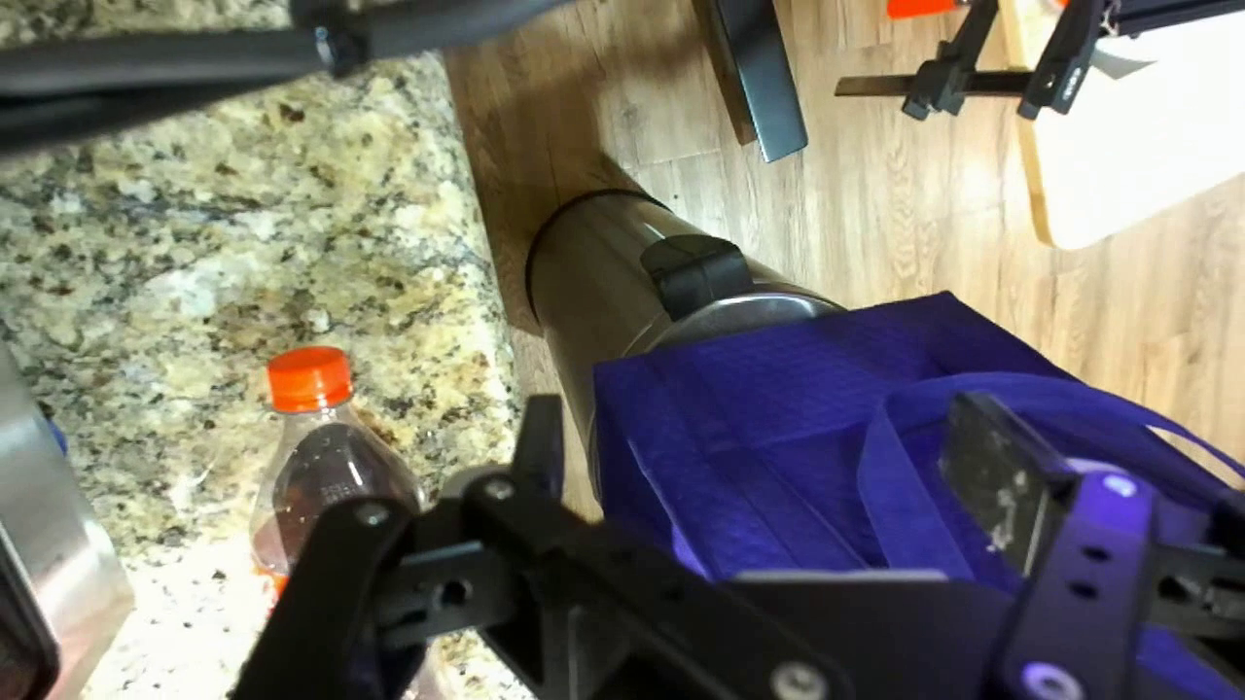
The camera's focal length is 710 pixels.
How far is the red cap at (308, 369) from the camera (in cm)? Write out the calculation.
Real size: about 2.6 cm
Edges: (305, 347), (314, 410)
Size in pixels = sqrt((314 - 305)^2 + (410 - 347)^2) = 64 px
Depth = focal length * real size / size in pixels = 710 * 2.6 / 64 = 28.8 cm
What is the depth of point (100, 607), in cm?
28.2
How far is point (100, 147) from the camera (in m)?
0.277
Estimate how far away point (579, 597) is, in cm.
8.9
